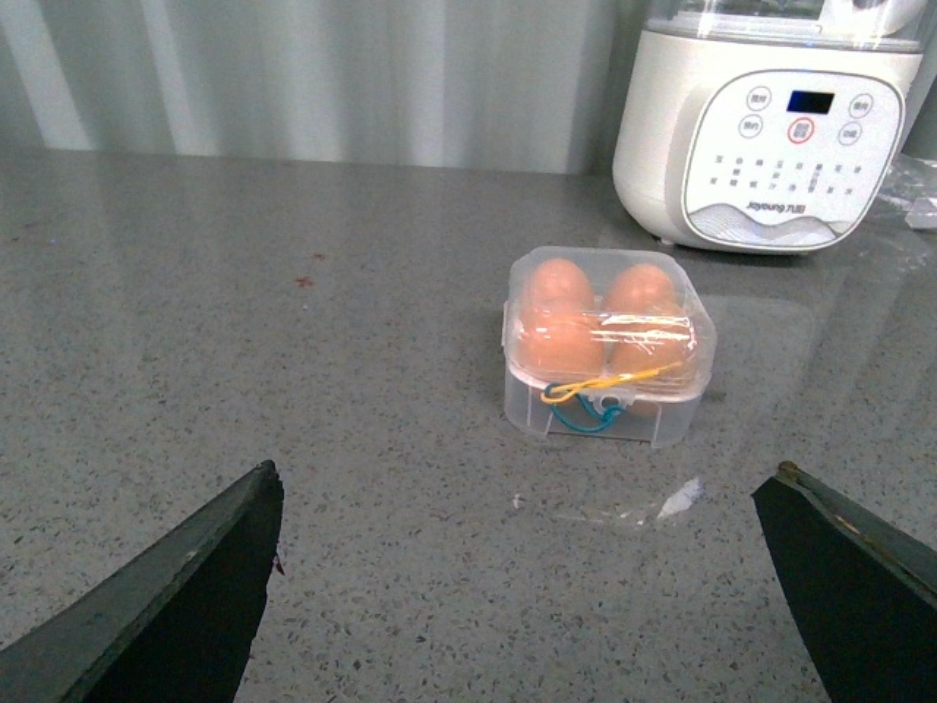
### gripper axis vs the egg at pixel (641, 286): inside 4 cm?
no

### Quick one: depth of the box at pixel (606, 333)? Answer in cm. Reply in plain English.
Around 26.8 cm.

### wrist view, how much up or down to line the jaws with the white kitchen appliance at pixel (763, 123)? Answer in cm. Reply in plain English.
Go 0.8 cm up.

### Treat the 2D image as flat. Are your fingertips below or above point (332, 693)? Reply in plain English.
In the 2D image, the fingertips are above point (332, 693).

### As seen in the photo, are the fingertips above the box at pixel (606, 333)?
No.

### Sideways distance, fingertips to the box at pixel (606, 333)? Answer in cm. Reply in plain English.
About 5.5 cm right.

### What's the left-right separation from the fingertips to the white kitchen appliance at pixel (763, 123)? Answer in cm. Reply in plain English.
20.4 cm right, more or less.

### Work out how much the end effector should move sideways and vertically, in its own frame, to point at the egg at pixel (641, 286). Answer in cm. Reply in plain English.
Move the gripper 8.3 cm right and 5.0 cm down.

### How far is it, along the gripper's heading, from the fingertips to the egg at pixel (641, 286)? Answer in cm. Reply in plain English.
Around 20.7 cm forward.

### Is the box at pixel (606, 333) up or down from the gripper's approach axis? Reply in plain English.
The gripper should go down.

